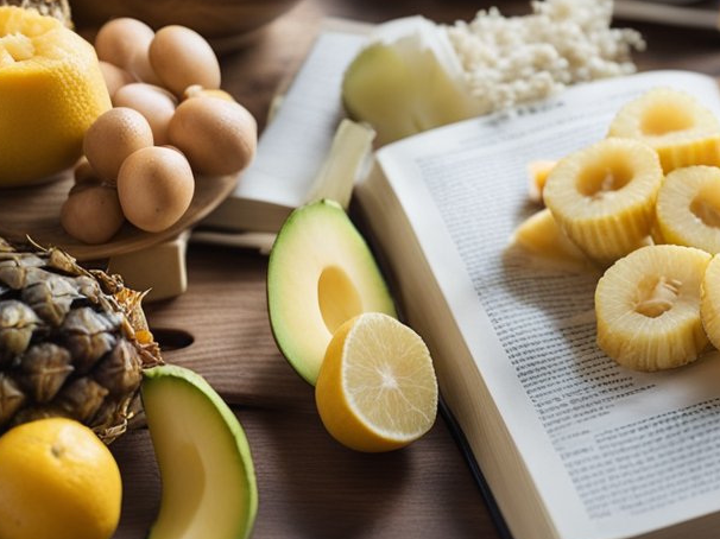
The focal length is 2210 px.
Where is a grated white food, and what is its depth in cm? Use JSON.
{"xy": [543, 49], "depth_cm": 94.0}
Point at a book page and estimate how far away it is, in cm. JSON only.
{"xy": [592, 398], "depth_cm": 80.7}
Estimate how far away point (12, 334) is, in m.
0.769
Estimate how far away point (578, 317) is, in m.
0.839
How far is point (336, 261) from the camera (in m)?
0.846
